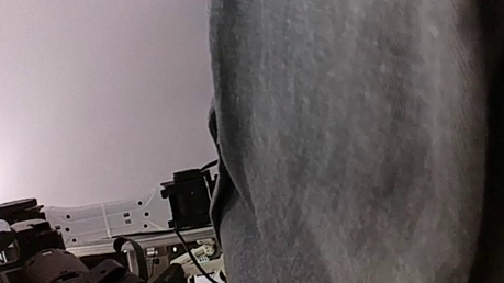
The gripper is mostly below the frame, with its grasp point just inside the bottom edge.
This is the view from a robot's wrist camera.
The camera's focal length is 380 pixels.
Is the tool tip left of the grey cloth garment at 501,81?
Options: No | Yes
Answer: Yes
